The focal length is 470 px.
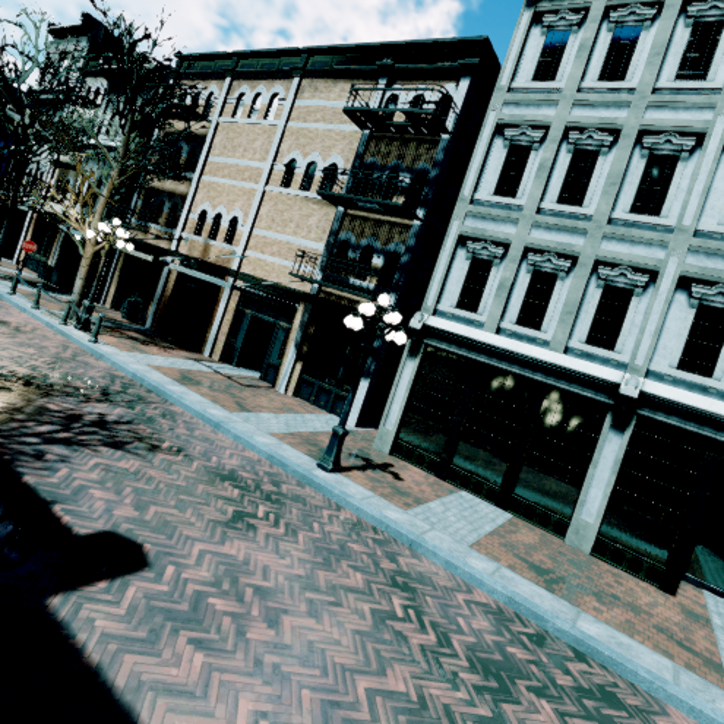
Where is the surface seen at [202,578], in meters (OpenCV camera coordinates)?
(-1.70, 2.31, 5.27)

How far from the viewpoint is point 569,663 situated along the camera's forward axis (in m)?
5.81

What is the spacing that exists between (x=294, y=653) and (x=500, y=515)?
22.0 ft

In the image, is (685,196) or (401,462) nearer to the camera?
(685,196)

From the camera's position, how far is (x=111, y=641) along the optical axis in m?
4.12

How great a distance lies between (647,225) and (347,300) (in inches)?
332

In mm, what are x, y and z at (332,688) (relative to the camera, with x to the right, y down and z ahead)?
(-245, 2874, 4331)

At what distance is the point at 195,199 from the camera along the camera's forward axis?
1961 cm

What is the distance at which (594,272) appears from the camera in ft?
33.1

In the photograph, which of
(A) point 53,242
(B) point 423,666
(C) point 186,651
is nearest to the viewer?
(C) point 186,651

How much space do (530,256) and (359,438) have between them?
6514 mm

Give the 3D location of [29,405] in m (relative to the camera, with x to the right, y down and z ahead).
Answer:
(-5.67, 0.72, 8.41)

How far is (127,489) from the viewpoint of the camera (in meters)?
6.65

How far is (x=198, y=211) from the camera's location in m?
19.4

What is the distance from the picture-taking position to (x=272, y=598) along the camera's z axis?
530cm

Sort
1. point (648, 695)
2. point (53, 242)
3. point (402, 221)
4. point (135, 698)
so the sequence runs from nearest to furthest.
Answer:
point (135, 698)
point (648, 695)
point (402, 221)
point (53, 242)

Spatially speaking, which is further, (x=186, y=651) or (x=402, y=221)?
(x=402, y=221)

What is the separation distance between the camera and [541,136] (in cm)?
1095

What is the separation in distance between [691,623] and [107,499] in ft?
30.4

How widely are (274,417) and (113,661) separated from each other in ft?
27.4

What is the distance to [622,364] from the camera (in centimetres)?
963

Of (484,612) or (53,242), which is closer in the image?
(484,612)

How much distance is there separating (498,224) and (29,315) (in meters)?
14.7
